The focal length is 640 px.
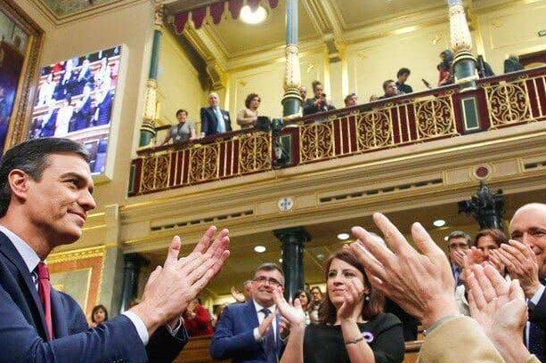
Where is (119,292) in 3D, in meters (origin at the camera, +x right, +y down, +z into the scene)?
(-1.95, 1.41, 8.06)

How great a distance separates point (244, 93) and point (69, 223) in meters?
10.5

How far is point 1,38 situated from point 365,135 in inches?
213

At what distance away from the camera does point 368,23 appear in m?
11.5

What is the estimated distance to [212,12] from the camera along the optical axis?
10.1m

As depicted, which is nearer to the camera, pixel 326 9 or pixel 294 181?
pixel 294 181

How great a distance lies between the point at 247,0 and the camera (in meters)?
9.88

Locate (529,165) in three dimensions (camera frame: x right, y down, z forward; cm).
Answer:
(276, -18, 690)

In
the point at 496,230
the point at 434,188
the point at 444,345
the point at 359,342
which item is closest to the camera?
the point at 444,345

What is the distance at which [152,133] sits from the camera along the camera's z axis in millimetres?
9103

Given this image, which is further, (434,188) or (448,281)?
(434,188)

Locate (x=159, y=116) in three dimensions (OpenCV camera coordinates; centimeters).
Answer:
(-182, -103, 1023)

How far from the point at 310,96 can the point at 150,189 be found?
12.7 feet

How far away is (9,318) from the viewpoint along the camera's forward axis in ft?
3.84

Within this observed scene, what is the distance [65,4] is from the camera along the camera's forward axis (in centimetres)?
1062

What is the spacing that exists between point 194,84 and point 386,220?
1096 centimetres

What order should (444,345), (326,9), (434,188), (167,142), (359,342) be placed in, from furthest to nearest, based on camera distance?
(326,9), (167,142), (434,188), (359,342), (444,345)

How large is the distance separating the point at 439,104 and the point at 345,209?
1.68 meters

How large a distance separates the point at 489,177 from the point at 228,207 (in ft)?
10.3

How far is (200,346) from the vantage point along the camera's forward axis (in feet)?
19.4

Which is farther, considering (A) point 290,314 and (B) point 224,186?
(B) point 224,186

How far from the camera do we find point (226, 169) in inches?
327

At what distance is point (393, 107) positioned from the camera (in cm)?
784
